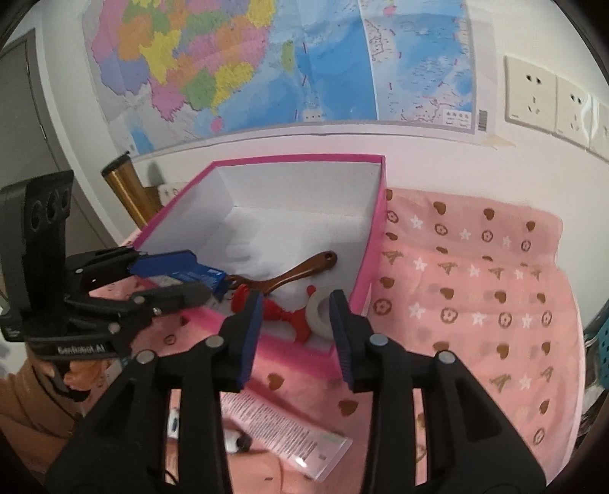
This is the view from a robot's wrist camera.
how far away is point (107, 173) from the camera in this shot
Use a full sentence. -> The distance between the lens and point (107, 173) is 15.0 inches.
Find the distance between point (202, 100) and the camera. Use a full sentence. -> Along the camera's viewing axis, point (202, 100) is 13.4 inches out.
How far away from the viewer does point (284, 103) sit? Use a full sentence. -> From where the picture was taken, point (284, 103) is about 11.7 inches away.
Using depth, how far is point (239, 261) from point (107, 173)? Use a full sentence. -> The real-world distance between point (239, 261) and point (107, 173) is approximately 15.0 inches.
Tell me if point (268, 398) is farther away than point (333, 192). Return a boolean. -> False
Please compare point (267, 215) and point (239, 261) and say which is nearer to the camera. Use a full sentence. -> Between point (267, 215) and point (239, 261), the lens is nearest to point (239, 261).
